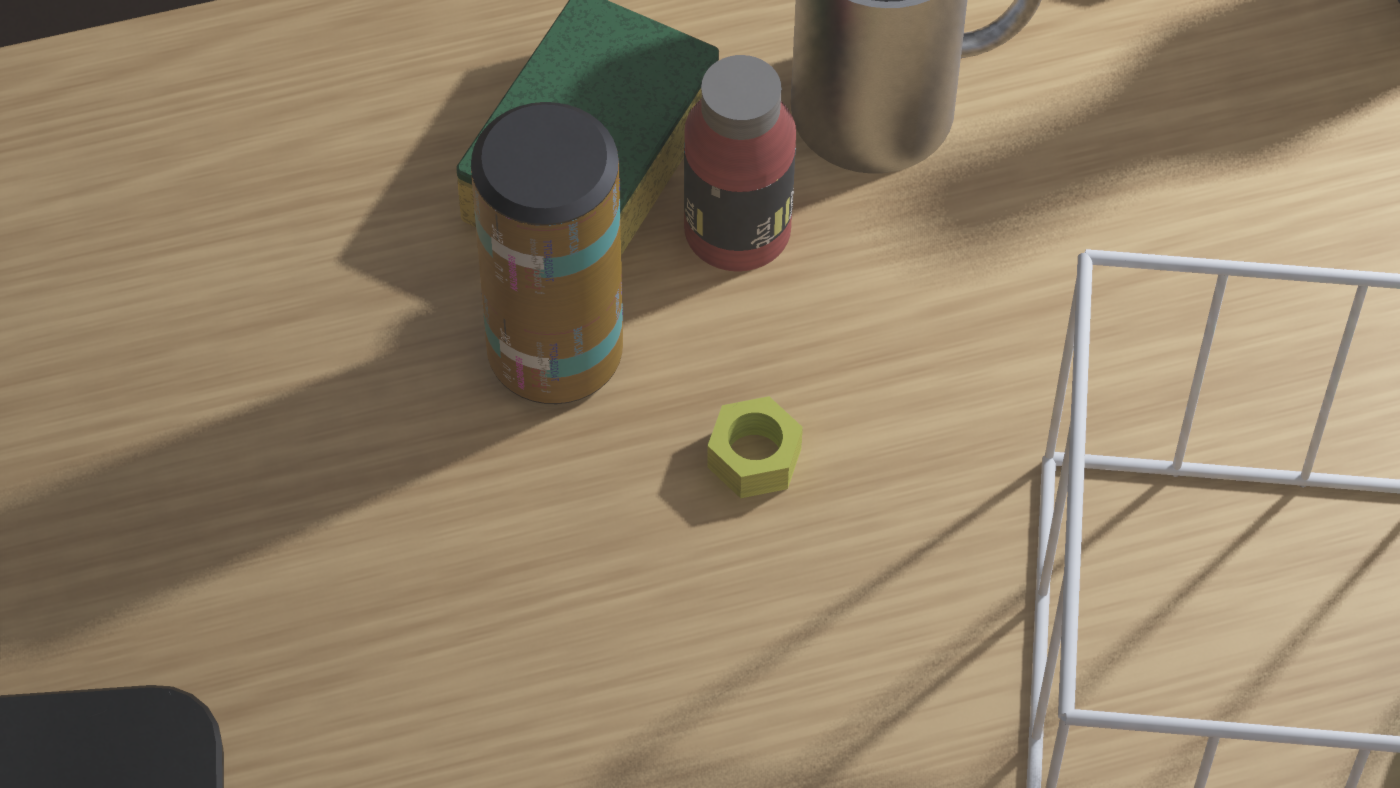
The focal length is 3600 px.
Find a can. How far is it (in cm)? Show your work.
Location: (549, 251)
Edge pixels: (478, 255), (620, 250)
Size in pixels = √((620 − 478)² + (255 − 250)²) = 142 px
Actual size ≈ 5.2 cm
Distance = focal length × actual size / size in pixels = 3600 × 5.2 / 142 = 131.8 cm
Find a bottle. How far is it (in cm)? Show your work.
Location: (739, 166)
Edge pixels: (684, 163), (794, 163)
Size in pixels = 794 − 684 = 110 px
Actual size ≈ 4.2 cm
Distance = focal length × actual size / size in pixels = 3600 × 4.2 / 110 = 137.5 cm
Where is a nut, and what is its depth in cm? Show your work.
Location: (761, 424)
Edge pixels: (738, 495), (771, 398)
Size in pixels = √((771 − 738)² + (495 − 398)²) = 102 px
Actual size ≈ 4.0 cm
Distance = focal length × actual size / size in pixels = 3600 × 4.0 / 102 = 141.2 cm
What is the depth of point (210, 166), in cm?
144.7
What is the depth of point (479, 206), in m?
1.29
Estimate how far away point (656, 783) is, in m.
1.31
